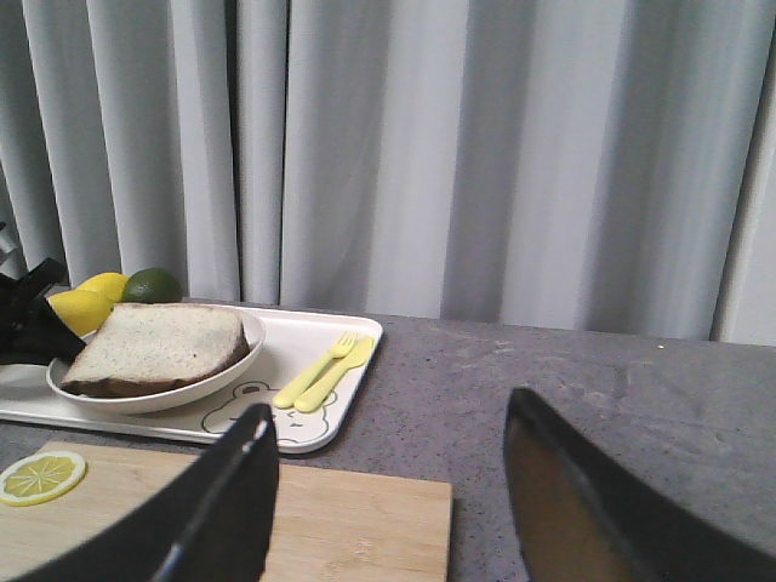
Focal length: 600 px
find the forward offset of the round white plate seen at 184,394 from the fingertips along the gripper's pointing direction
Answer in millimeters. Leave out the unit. 355
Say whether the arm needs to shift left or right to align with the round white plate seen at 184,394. left
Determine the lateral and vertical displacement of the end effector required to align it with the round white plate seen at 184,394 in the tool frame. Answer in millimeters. left by 179 / down by 208
